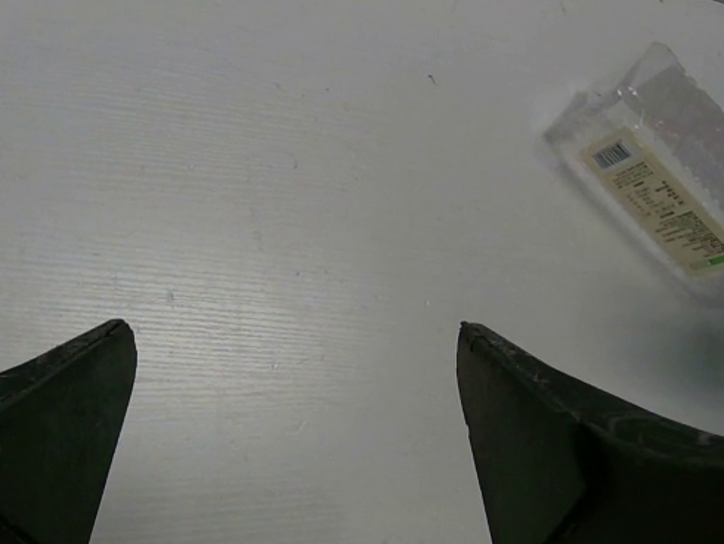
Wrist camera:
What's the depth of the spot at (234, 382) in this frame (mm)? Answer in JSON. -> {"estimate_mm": 328}
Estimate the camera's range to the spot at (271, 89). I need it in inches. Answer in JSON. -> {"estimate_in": 15.3}
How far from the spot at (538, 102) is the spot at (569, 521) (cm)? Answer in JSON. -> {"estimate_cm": 44.8}
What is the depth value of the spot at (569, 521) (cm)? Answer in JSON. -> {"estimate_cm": 8.7}
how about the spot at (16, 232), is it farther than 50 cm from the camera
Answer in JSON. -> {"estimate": false}
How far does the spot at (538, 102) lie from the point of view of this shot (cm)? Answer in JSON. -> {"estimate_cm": 48.4}
